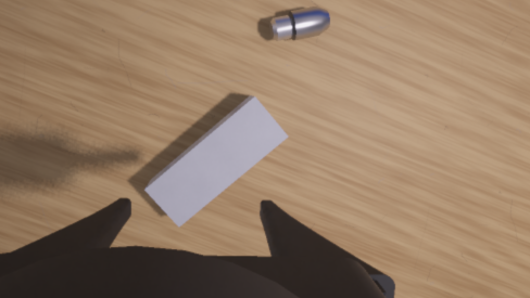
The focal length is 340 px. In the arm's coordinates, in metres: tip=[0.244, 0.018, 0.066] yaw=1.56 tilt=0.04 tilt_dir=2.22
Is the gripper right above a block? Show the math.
Block: pixel (215, 160)
Where the gripper would land: (201, 162)
Offset right in the image ≈ 0.009 m
Offset up in the image ≈ 0.001 m
Image right, in the arm's axes = (cos(yaw), sin(yaw)) = (cos(1.56), sin(1.56)) = (0.011, 1.000)
Image up, in the arm's axes = (-sin(yaw), cos(yaw)) = (-1.000, 0.011)
Move = offset right × image right + offset up × image up = 0.009 × (0.011, 1.000) + 0.001 × (-1.000, 0.011) = (-0.001, 0.009) m
New position = tip + move = (0.244, 0.018) + (-0.001, 0.009) = (0.243, 0.027) m
Length of the move = √((-0.001)² + 0.009²) = 0.009 m
Lined up (within 0.02 m)? 0.009 < 0.02, so yes
